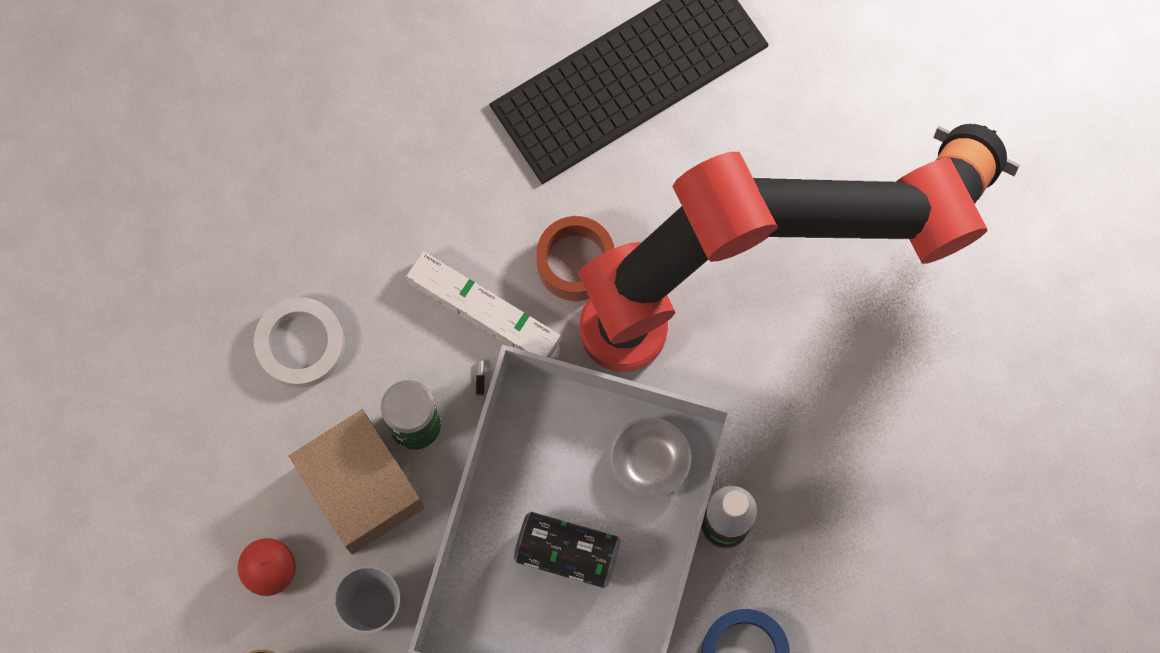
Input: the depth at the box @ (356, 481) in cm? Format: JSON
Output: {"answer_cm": 250}
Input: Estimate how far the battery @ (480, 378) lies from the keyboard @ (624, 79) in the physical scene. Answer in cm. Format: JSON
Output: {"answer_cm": 44}
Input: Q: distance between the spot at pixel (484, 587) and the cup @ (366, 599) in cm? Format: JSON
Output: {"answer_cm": 15}
